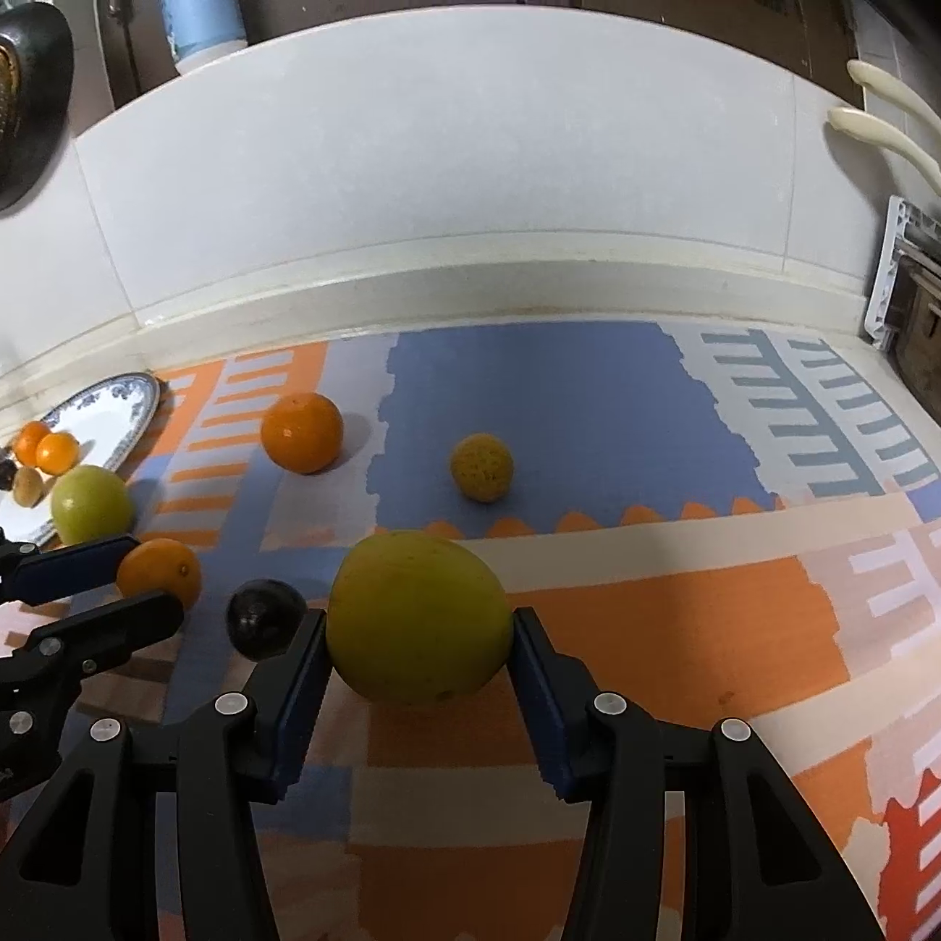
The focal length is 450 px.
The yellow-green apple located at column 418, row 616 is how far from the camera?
9.3 cm
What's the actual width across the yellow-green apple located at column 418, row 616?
4.4 cm
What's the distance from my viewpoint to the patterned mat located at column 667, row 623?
13.5 cm
